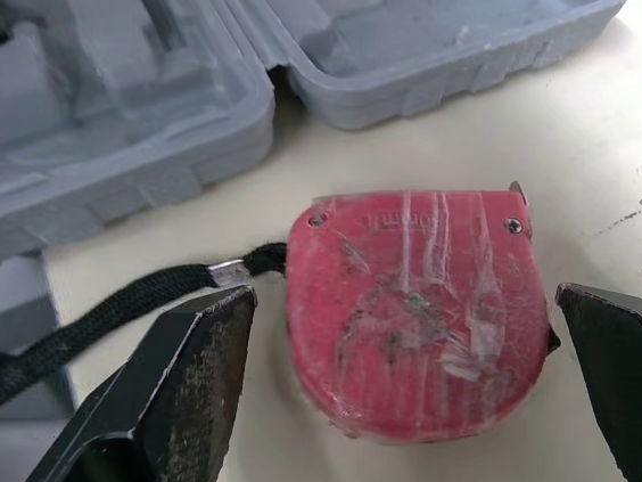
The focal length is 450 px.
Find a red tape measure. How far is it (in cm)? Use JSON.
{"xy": [416, 312], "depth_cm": 8.8}
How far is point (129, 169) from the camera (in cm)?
10.3
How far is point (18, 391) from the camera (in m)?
0.10
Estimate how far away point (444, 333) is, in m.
0.09
